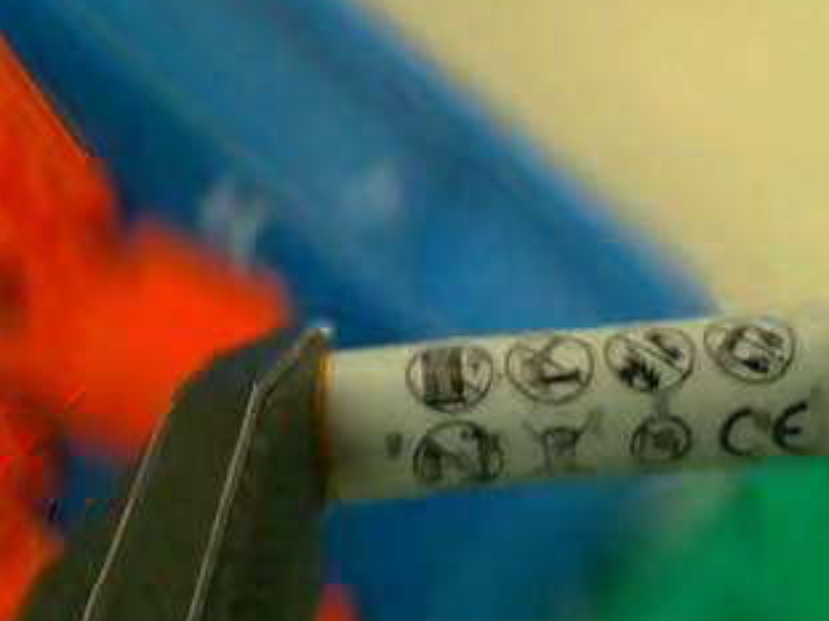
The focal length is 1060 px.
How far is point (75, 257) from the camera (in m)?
0.195
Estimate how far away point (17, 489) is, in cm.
17.7
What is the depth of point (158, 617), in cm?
6.0
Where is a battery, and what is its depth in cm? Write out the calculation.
Pixel: (587, 403)
Edge pixels: (581, 329), (595, 475)
Apparent size = √((595 − 581)² + (475 − 329)²) = 147 px
Real size ≈ 1.3 cm
Depth = focal length × real size ÷ apparent size = 1060 × 1.3 ÷ 147 = 9.4 cm
